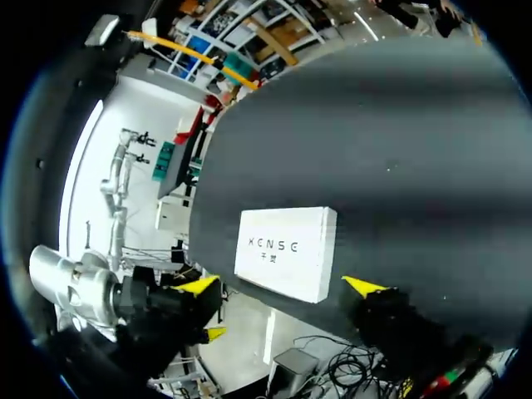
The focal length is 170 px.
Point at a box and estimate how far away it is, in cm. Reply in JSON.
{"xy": [288, 248], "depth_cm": 28.3}
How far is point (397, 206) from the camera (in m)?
0.21
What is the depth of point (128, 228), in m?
2.12
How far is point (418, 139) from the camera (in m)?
0.19
